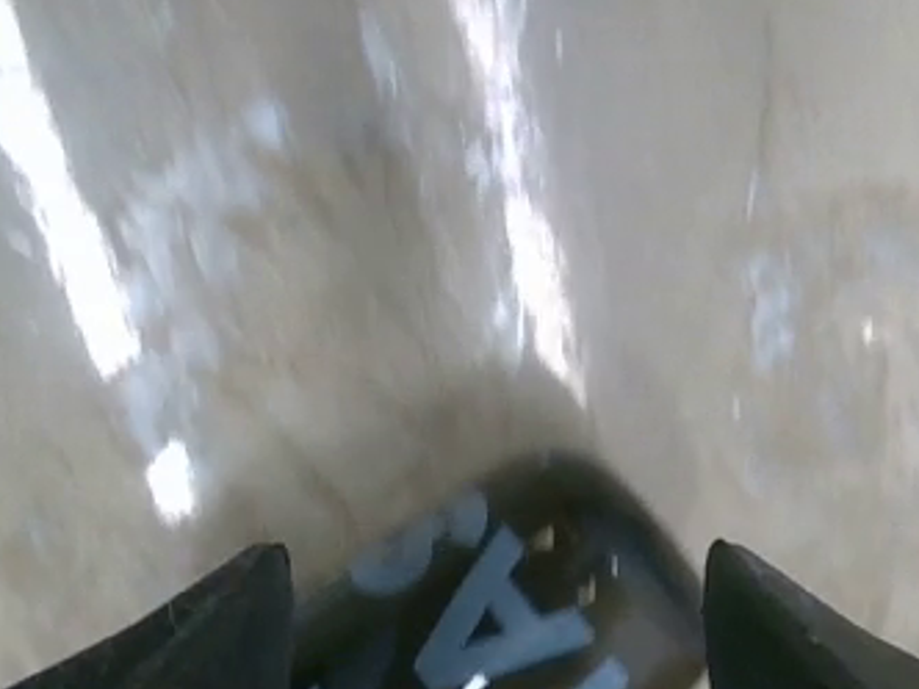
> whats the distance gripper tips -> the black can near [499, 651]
The black can near [499, 651] is 6.4 cm away.
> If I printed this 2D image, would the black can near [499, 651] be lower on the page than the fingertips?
Yes.
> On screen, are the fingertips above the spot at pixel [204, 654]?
Yes.
